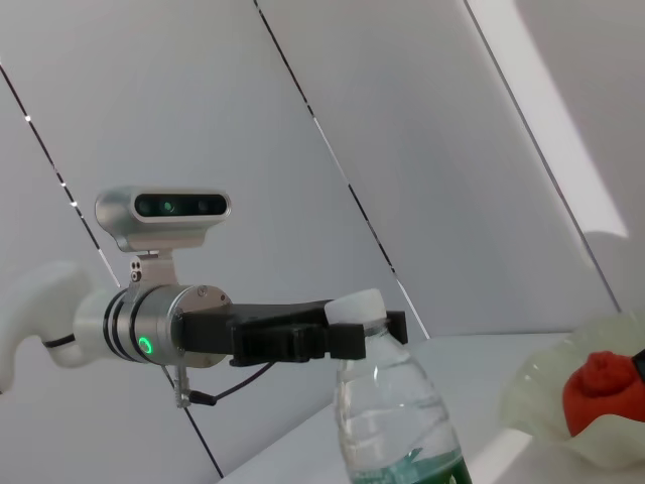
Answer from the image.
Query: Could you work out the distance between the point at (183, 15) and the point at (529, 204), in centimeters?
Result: It's about 61.2 centimeters.
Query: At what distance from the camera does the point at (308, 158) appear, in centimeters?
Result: I'd say 103.3 centimeters.
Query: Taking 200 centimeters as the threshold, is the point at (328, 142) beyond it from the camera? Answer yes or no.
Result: No
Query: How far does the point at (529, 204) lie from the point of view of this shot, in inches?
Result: 28.5 inches from the camera.
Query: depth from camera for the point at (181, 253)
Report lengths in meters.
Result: Looks like 0.947 meters.
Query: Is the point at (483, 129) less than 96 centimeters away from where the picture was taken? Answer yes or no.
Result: Yes
